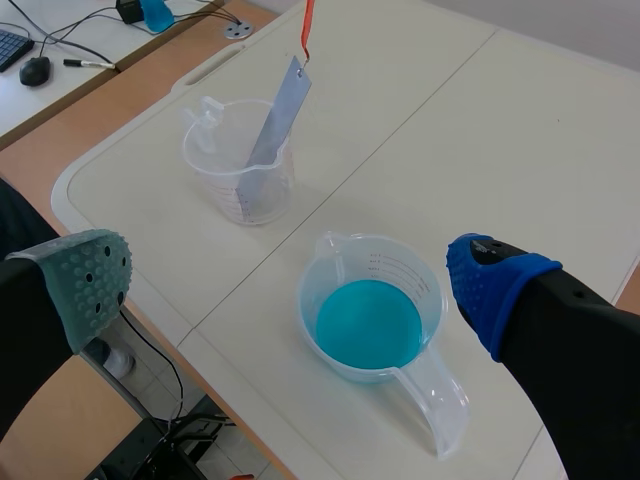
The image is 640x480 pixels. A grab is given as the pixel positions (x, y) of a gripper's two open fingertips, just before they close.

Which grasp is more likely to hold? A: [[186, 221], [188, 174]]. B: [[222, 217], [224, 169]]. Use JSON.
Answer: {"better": "B", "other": "slips"}

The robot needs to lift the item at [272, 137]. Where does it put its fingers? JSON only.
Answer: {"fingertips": [[249, 134], [338, 98]]}

